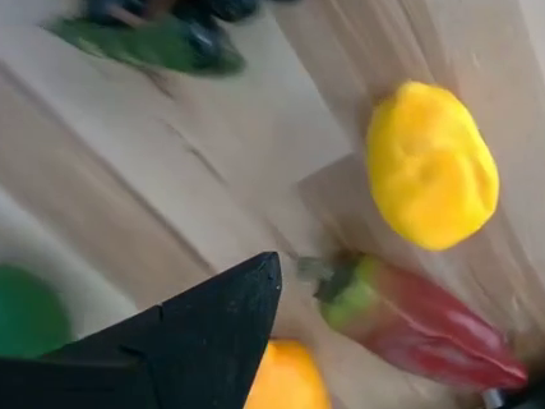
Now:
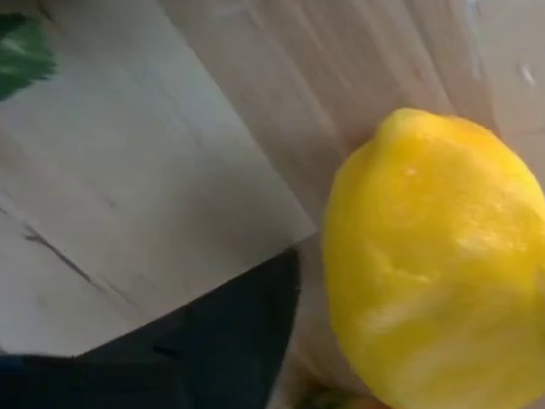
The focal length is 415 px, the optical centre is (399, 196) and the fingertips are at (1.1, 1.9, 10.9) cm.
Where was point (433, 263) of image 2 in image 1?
[422, 152]
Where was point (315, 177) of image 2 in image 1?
[356, 119]
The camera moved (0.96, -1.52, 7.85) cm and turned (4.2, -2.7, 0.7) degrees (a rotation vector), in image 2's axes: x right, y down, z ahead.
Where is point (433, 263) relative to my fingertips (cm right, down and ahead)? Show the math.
In image 1: (422, 152)
Lens distortion: small
With the camera's turn undone = (422, 152) rotated by (-4.2, 2.7, -0.7) degrees = (441, 182)
Disparity in y = 182 - 263 = -81 px
Pixels from centre = 182 - 196 = -14 px
Depth = (focal length · move down - pixels from centre · move ahead) / disparity = (415 · (-1.52) - (-14) · 7.85) / (-81) = (-630.8 - (-109.9)) / (-81) = -520.9 / (-81) = 6.4 cm
Right of the camera = (x - centre x) · depth / focal length = (433 - 399) · 6.4 / 415 = 0.5 cm
Down from the camera = (y - centre y) · depth / focal length = (263 - 196) · 6.4 / 415 = 1.0 cm
From the fingertips = (right, down, depth) - fingertips = (0.5, 1.0, 6.4) - (1.1, 1.9, 10.9) = (-0.6, -0.9, -4.5) cm
Between the fingers? no
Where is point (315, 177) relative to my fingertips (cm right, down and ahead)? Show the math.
In image 1: (356, 119)
Lens distortion: small
With the camera's turn undone = (356, 119) rotated by (-4.2, 2.7, -0.7) degrees = (375, 151)
Disparity in x = 375 - 315 = 60 px
Pixels from centre = 375 - 399 = -24 px
Depth = (focal length · move right - pixels from centre · move ahead) / disparity = (415 · 0.96 - (-24) · 7.85) / 60 = (398.4 - (-188.4)) / 60 = 586.8 / 60 = 9.8 cm
Right of the camera = (x - centre x) · depth / focal length = (315 - 399) · 9.8 / 415 = -2.0 cm
Down from the camera = (y - centre y) · depth / focal length = (177 - 196) · 9.8 / 415 = -0.4 cm
From the fingertips = (right, down, depth) - fingertips = (-2.0, -0.4, 9.8) - (1.1, 1.9, 10.9) = (-3.1, -2.3, -1.1) cm
Between the fingers? no
